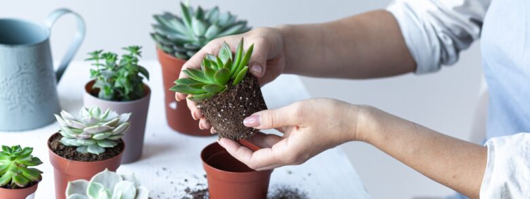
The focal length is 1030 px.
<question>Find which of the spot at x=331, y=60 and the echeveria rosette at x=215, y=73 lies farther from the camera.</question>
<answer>The spot at x=331, y=60</answer>
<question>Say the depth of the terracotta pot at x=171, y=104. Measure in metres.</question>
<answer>Approx. 1.36 m</answer>
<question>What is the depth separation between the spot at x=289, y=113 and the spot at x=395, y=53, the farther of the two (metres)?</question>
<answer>Approx. 0.31 m</answer>
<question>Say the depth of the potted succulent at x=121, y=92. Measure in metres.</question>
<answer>Approx. 1.25 m</answer>
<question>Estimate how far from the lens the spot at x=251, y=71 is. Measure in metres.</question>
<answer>Approx. 1.18 m</answer>
